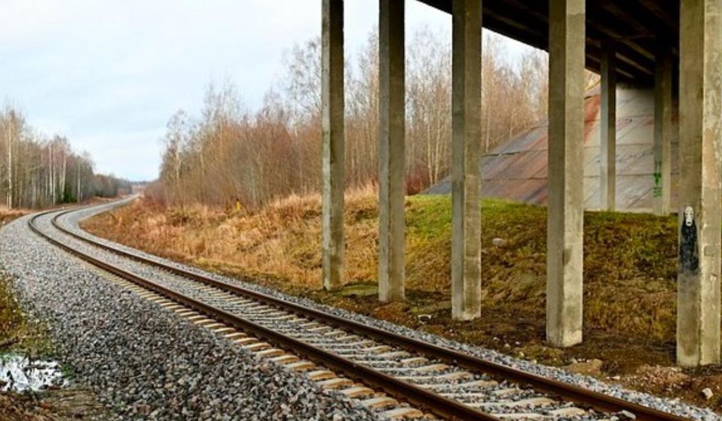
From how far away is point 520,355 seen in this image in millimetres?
8104

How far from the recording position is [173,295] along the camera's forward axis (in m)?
11.7

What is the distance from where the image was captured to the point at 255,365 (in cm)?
681

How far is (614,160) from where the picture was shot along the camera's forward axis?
790 inches

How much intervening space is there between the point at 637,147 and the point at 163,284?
17.0 metres

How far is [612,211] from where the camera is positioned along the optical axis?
1675cm

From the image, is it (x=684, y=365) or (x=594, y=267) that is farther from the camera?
(x=594, y=267)

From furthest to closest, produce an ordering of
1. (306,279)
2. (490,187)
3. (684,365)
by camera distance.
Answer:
(490,187) > (306,279) > (684,365)

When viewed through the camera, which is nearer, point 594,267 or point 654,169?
point 594,267

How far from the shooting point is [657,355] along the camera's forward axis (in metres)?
7.86

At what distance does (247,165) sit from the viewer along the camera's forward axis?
31.0 metres

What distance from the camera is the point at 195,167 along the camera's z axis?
45.7 m

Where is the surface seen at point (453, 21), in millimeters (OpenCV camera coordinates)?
(1511, -3071, 10344)

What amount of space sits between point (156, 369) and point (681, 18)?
753cm

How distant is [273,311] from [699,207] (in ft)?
21.3

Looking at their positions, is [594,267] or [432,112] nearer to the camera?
[594,267]

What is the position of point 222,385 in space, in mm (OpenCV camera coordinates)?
(-1403, 1767, 6412)

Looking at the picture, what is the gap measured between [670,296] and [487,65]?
36297 mm

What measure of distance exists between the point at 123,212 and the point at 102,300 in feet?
118

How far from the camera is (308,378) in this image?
634cm

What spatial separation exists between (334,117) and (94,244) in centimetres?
1414

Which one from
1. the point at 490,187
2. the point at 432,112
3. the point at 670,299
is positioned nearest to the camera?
the point at 670,299

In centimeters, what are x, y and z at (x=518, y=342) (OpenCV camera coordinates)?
(216, 181, 874)
